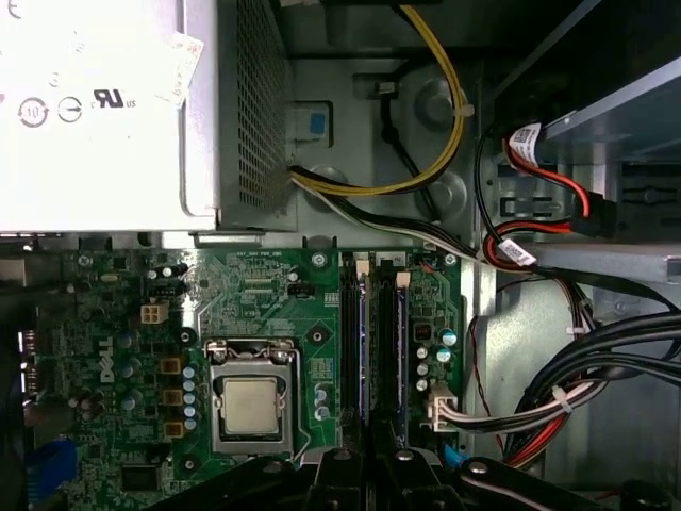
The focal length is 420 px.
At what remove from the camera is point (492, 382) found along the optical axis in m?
0.251

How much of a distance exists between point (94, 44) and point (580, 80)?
154 mm

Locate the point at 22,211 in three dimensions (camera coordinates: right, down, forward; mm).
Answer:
(-71, -11, 93)

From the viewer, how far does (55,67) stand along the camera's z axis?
91 mm

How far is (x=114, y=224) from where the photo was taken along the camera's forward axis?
9.3 cm

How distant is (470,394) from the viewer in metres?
0.247

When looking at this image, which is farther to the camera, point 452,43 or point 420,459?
point 452,43

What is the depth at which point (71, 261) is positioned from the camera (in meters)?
0.236

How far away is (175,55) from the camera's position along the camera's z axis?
0.090 meters

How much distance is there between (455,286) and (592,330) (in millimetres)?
70

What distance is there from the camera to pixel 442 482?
0.094 metres

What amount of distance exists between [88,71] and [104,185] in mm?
25

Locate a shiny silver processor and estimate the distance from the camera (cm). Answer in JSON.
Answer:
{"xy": [252, 408], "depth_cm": 23.4}

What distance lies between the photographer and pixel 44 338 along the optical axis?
23.6cm

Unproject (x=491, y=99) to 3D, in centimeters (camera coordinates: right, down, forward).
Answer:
(8.5, -9.0, 23.3)

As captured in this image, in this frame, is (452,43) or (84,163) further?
(452,43)

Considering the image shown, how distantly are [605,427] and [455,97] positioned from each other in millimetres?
220
